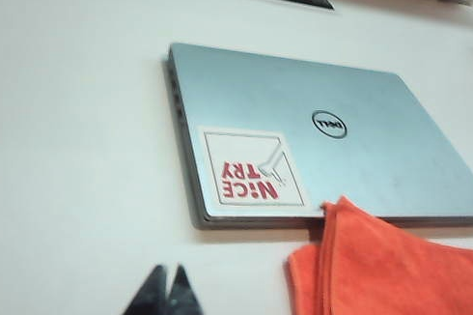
the sticker camera depth (centimetres): 38
the laptop depth (centimetres): 44
the orange rag depth estimate (centimetres): 35
side offset the laptop (centimetres; positive means right): 8
sideways move to the orange rag (centimetres; count right as positive): 14
the sticker horizontal side vs hand: right
